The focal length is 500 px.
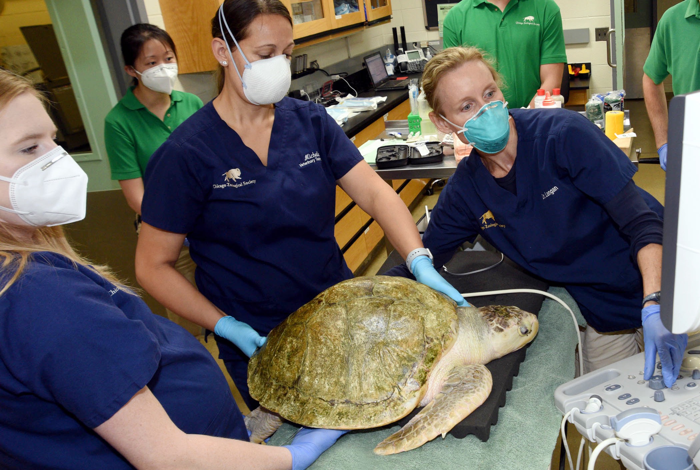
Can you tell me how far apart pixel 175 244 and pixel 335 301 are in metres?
0.49

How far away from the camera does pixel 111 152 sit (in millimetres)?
2494

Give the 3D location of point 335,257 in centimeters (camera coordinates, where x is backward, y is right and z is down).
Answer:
(-162, -5, 7)

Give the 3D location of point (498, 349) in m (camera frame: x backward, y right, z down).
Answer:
(-1.21, 0.36, 0.28)

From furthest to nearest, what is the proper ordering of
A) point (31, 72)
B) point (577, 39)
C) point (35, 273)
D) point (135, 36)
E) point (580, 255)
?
point (577, 39)
point (31, 72)
point (135, 36)
point (580, 255)
point (35, 273)

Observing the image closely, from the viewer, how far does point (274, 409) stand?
1.21m

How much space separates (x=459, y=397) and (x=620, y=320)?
0.73 metres

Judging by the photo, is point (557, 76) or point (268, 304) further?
point (557, 76)

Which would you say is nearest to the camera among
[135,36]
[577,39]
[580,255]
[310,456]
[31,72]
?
[310,456]

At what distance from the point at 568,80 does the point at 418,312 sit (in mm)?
3466

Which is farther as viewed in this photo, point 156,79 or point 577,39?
point 577,39

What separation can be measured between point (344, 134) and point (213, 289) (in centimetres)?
64

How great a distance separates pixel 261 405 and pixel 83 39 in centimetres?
241

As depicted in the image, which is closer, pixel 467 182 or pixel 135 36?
pixel 467 182

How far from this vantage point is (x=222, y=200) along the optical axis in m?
1.42

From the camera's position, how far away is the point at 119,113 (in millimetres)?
2475

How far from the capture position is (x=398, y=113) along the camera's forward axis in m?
4.44

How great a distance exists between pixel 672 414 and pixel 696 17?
7.37 ft

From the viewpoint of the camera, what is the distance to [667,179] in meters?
0.63

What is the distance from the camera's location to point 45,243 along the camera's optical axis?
2.81 feet

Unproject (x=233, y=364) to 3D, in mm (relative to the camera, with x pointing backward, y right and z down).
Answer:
(-1607, -372, 413)

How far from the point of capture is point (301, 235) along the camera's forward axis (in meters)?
1.51

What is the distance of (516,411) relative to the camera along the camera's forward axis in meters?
1.04
